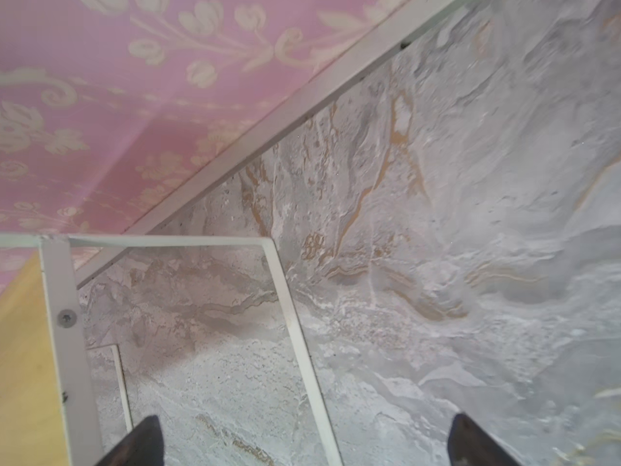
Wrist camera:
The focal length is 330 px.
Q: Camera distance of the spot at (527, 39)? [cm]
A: About 19.0 centimeters.
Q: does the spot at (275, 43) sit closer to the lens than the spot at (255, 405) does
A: Yes.
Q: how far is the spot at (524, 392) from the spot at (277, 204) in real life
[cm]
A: About 20.6 centimeters.
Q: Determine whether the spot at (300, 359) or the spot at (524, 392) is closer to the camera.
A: The spot at (524, 392).
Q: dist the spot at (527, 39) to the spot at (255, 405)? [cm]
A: About 31.0 centimeters.
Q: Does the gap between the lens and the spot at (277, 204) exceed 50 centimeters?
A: No.
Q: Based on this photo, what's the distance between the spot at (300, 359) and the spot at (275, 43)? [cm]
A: About 22.3 centimeters.
